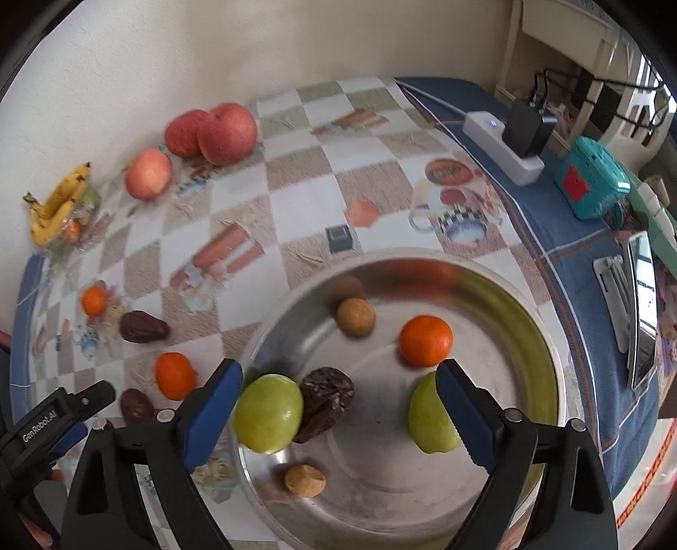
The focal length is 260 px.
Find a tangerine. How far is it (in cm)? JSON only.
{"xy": [426, 340], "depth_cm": 15.4}
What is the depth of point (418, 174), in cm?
22.9
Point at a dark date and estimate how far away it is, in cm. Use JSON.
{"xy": [328, 395], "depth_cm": 14.4}
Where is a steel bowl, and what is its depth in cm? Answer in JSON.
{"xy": [546, 338], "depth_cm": 13.9}
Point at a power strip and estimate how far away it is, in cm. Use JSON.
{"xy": [503, 146], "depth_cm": 22.2}
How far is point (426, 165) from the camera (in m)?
0.23
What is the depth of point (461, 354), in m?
0.17
